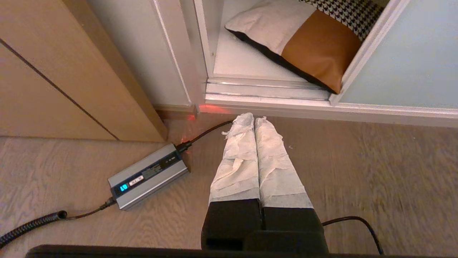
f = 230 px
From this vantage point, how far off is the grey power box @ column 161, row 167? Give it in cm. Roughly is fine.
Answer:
67cm.
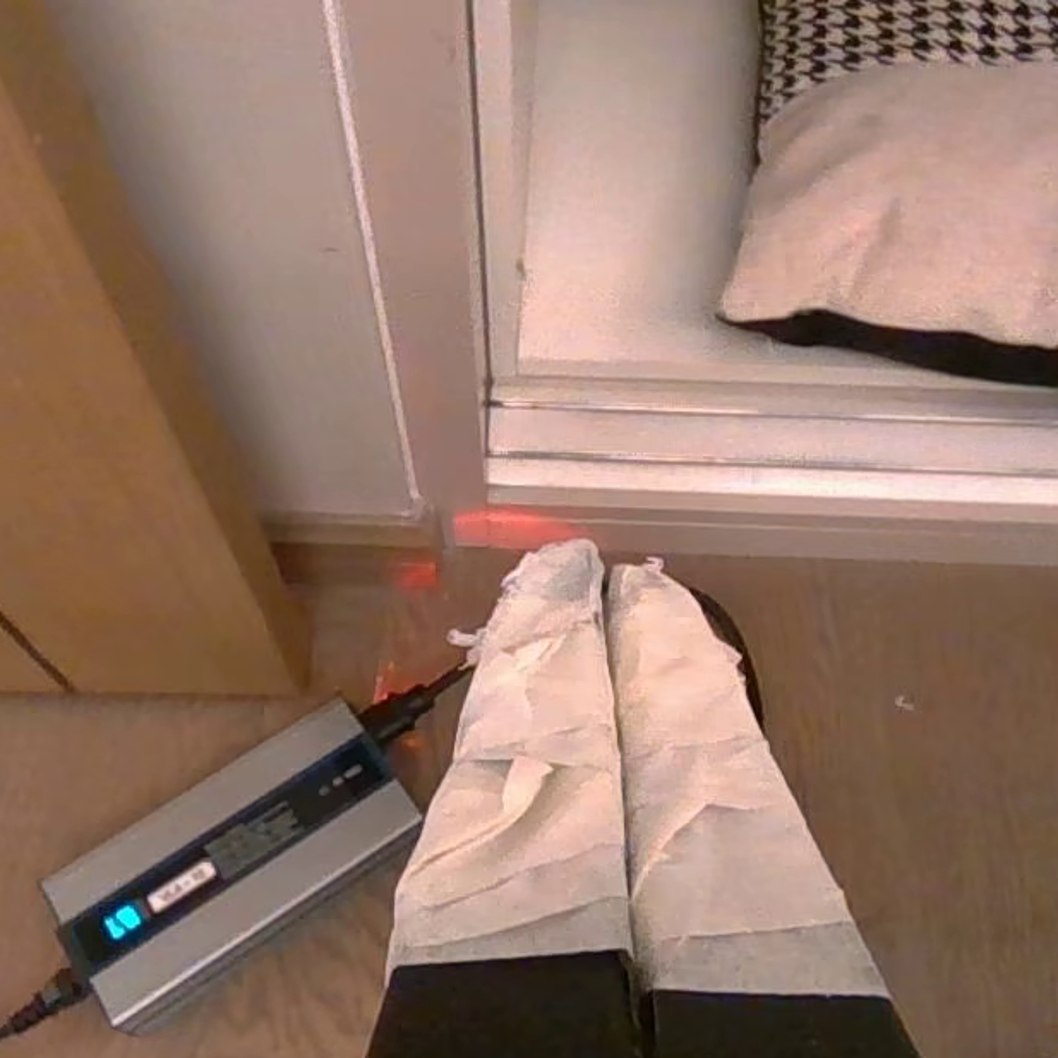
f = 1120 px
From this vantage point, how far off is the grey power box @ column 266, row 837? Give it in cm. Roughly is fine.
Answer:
66cm.
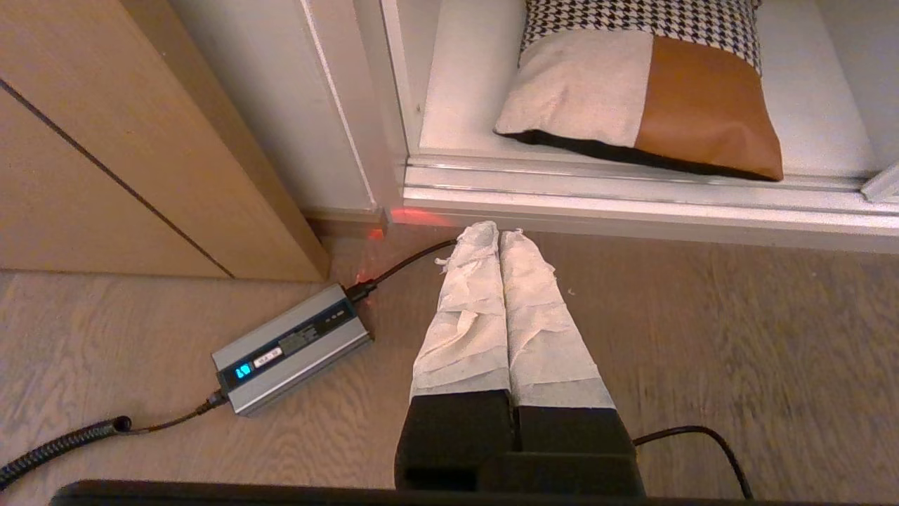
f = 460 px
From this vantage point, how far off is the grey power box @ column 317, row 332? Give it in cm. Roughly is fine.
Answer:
67cm.
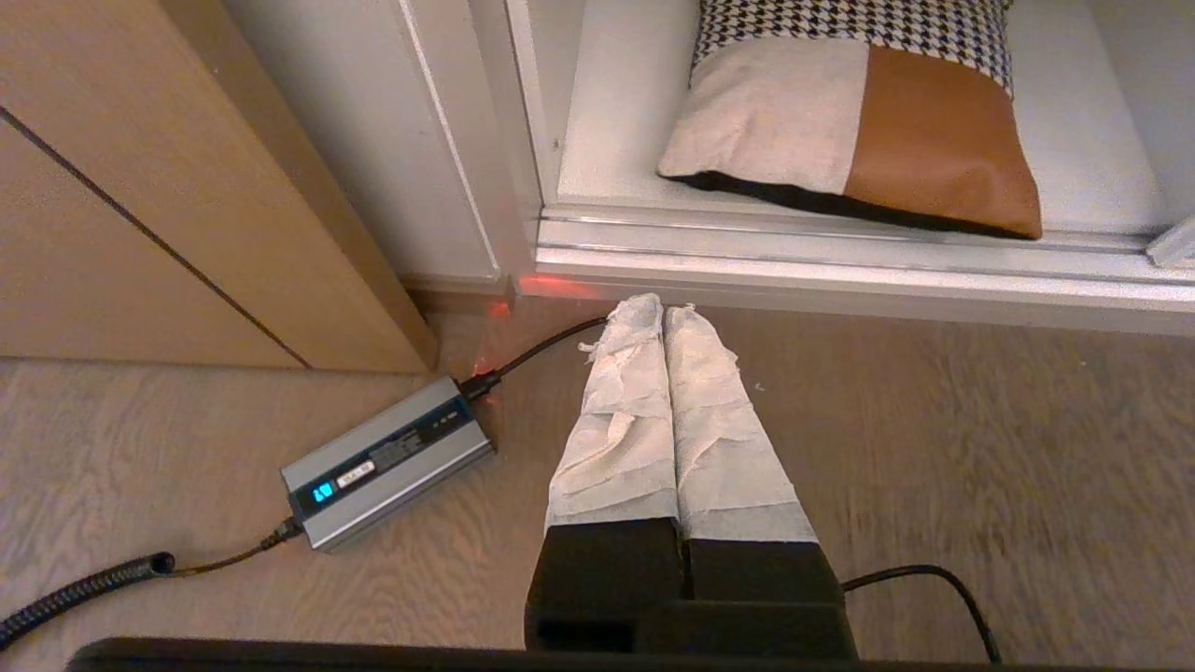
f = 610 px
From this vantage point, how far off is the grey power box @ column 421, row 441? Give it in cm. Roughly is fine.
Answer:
67cm.
